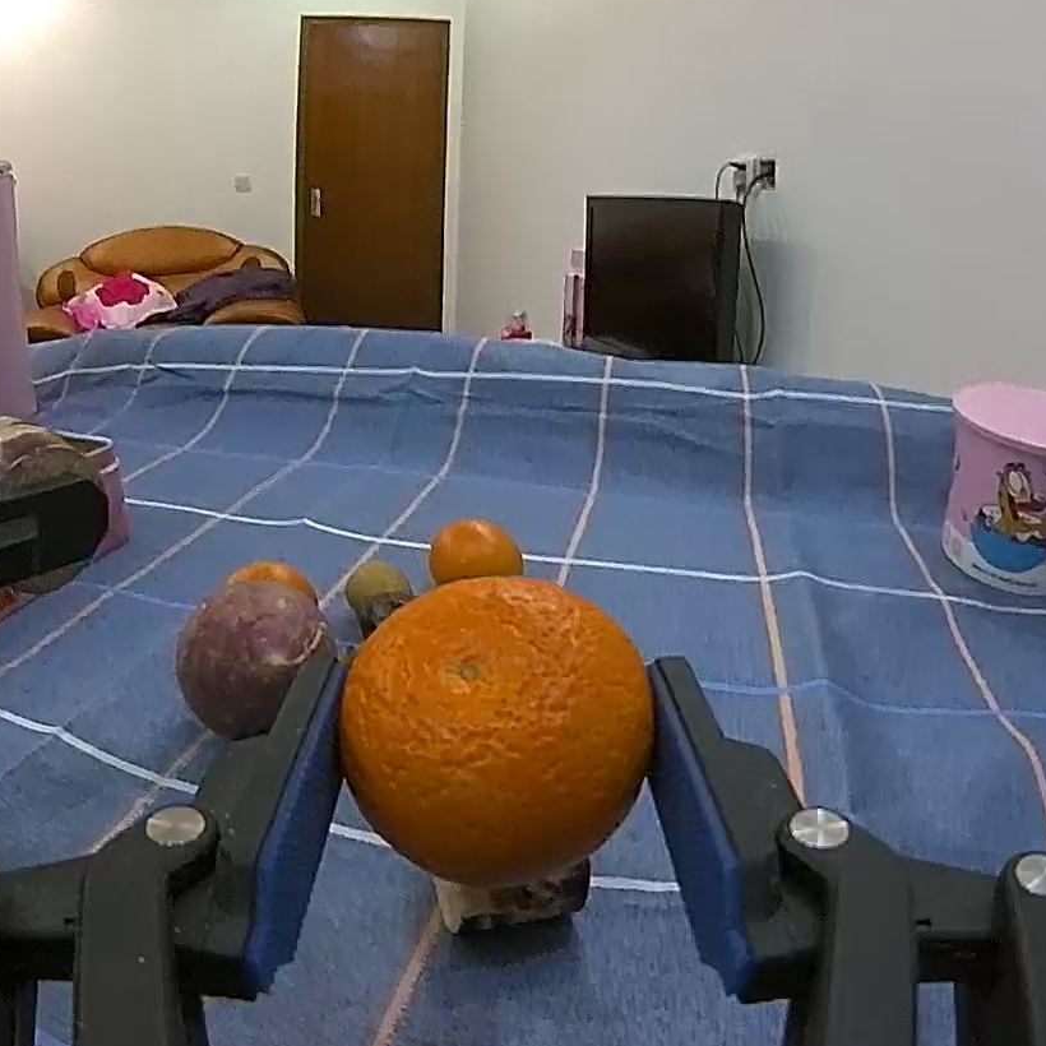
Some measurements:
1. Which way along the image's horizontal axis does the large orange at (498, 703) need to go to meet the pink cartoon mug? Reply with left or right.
right
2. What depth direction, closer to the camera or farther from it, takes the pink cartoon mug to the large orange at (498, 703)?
closer
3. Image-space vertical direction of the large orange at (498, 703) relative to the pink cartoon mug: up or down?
down
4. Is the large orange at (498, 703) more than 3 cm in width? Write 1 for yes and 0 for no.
1
